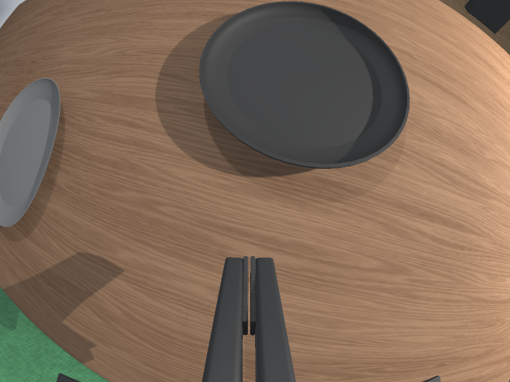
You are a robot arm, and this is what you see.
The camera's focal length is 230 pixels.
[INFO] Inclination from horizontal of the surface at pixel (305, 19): 25°
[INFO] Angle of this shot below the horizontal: 80°
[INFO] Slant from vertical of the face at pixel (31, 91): 63°
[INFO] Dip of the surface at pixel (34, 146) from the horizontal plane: 0°
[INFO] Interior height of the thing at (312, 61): 1.5 centimetres
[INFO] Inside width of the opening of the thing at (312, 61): 15.4 centimetres
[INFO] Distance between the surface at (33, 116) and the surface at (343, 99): 31.2 centimetres
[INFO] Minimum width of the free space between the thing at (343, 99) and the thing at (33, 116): 13.8 centimetres
